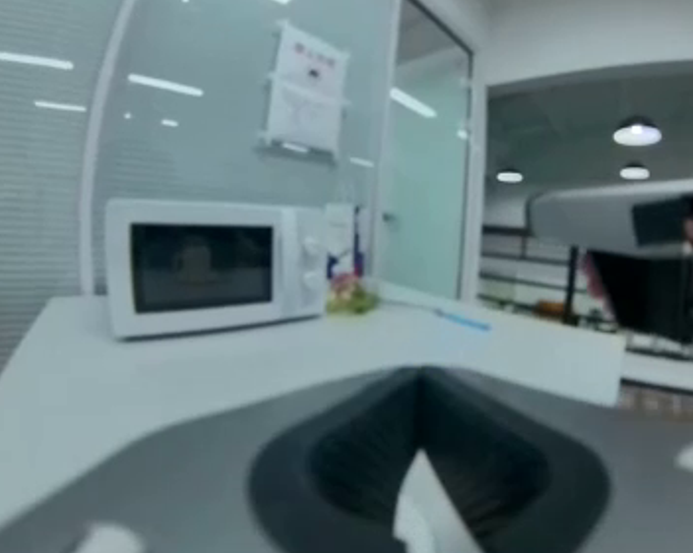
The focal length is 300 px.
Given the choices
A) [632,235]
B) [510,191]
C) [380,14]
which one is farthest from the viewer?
[510,191]

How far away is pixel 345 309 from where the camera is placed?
0.76 m

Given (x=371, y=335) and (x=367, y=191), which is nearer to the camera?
(x=371, y=335)

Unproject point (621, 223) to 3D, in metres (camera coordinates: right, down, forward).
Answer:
(0.117, -0.019, 0.092)

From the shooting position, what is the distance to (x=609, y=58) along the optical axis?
1.07 meters

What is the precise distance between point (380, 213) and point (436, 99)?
3.836ft

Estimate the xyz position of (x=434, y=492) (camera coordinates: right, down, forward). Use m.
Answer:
(0.069, 0.202, 0.242)

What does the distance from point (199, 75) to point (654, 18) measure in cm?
251.0

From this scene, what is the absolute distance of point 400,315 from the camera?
0.74 m

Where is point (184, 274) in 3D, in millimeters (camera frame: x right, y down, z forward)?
(-303, 3, 550)

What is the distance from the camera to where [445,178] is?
1.97m

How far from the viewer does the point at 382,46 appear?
1.17 m

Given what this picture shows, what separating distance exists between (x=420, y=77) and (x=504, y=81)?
27.19 inches

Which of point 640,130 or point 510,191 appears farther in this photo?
point 510,191

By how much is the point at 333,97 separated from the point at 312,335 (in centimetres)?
95.9

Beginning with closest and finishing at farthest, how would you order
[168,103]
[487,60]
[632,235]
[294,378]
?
[632,235] < [294,378] < [168,103] < [487,60]

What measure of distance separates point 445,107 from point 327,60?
47.61 inches

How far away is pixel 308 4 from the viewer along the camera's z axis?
905 millimetres

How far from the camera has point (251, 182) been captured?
98.8 cm

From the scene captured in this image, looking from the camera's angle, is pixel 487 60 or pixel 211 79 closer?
pixel 211 79

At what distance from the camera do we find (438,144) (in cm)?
193.3

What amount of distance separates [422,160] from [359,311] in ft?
5.41

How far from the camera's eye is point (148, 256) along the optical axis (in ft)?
1.68
